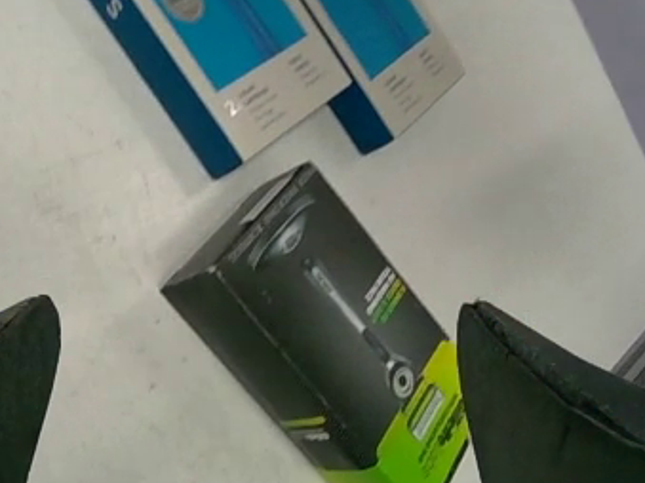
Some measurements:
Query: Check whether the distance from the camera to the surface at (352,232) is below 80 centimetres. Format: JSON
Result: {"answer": true}
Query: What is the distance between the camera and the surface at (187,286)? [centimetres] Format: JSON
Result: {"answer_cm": 38}
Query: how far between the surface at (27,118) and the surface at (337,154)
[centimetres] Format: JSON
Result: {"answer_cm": 21}
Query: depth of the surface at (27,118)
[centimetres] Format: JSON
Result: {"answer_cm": 37}
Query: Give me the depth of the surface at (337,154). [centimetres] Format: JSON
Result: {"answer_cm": 51}
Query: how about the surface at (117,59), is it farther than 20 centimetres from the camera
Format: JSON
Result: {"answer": true}
